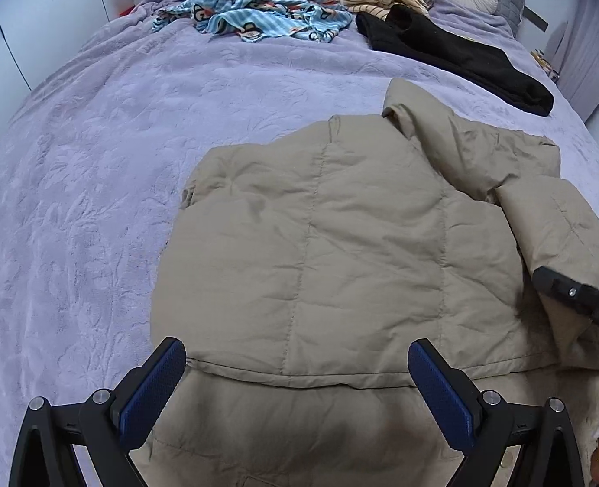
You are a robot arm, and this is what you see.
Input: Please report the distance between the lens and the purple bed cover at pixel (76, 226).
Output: 0.195 meters
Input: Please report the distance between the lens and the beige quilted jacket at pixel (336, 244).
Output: 0.160 meters
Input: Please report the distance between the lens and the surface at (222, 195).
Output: 0.181 meters
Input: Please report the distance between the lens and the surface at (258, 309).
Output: 0.140 meters
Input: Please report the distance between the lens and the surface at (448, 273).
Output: 0.157 meters
